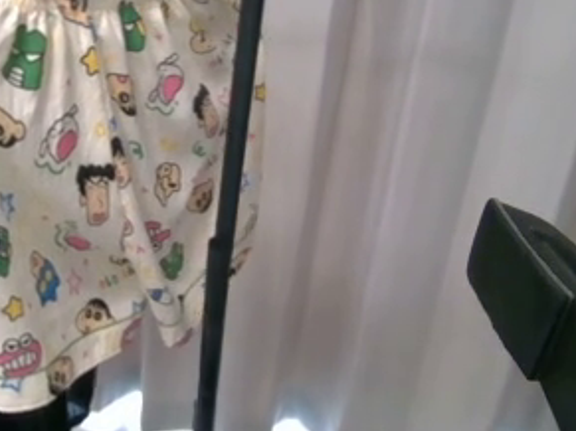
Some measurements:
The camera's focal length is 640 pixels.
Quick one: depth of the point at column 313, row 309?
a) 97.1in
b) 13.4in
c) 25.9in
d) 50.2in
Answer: d)
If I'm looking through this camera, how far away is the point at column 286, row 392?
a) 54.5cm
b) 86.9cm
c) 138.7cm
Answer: c)
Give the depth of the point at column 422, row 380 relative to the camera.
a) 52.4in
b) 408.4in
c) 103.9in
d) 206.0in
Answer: a)
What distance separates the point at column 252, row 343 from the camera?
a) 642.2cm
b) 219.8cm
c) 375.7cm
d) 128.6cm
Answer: d)
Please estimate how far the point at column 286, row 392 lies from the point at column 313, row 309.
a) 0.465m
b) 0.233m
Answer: b)
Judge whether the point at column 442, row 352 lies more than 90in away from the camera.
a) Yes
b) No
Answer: b)
